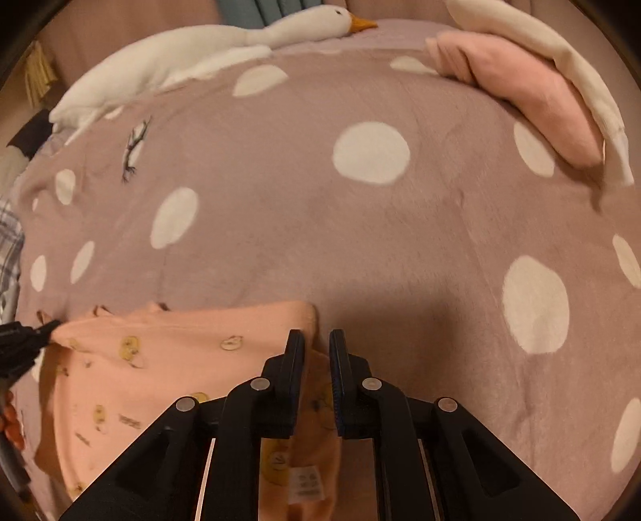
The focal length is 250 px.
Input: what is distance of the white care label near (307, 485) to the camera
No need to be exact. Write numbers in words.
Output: eighty-one millimetres
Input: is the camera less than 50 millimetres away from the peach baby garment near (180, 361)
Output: no
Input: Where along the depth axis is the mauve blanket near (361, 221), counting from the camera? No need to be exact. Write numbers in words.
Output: one hundred seventy-one millimetres
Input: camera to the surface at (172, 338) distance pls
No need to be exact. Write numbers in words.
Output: one hundred forty millimetres
